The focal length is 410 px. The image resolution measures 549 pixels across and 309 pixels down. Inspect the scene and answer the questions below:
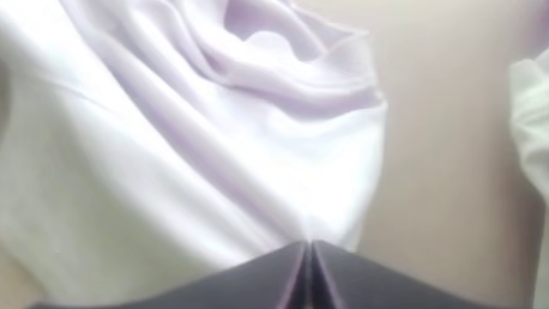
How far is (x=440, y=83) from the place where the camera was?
21.4 centimetres

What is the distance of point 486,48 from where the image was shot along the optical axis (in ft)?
0.704

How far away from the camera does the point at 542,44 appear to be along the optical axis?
211 millimetres

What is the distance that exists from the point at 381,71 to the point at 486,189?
3.42 inches

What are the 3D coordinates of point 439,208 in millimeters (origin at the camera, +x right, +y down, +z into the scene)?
(85, 29, 200)

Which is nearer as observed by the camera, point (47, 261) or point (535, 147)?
point (535, 147)

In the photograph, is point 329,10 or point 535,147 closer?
point 535,147

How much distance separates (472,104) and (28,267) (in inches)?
11.09

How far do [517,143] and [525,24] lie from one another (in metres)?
0.095

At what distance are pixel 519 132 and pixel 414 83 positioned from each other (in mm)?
66

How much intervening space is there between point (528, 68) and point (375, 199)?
10.4 cm

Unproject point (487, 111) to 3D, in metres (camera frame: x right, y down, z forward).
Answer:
(0.118, -0.023, 0.207)

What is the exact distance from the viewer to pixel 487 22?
218 mm

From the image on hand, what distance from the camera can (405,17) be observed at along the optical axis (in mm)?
224

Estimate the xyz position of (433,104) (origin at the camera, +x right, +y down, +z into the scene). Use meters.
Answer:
(0.086, -0.027, 0.212)

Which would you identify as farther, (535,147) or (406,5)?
(406,5)

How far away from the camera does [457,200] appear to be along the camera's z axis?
20.0 cm

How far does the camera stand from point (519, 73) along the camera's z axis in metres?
0.179

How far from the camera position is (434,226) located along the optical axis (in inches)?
7.83

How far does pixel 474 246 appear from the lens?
0.194 meters

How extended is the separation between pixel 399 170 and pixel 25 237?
224 mm
